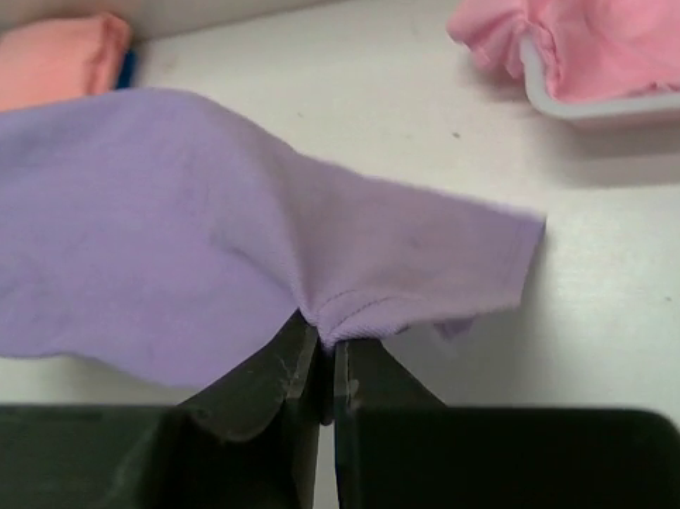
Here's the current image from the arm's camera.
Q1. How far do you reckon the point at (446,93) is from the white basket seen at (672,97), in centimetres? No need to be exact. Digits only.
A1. 26

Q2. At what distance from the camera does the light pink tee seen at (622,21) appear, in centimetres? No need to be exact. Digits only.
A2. 53

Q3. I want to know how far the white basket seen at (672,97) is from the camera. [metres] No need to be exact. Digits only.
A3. 0.42

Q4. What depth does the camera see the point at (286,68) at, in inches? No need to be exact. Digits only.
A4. 29

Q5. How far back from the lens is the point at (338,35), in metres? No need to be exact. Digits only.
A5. 0.72

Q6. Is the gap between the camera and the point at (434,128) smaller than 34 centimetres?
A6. No.

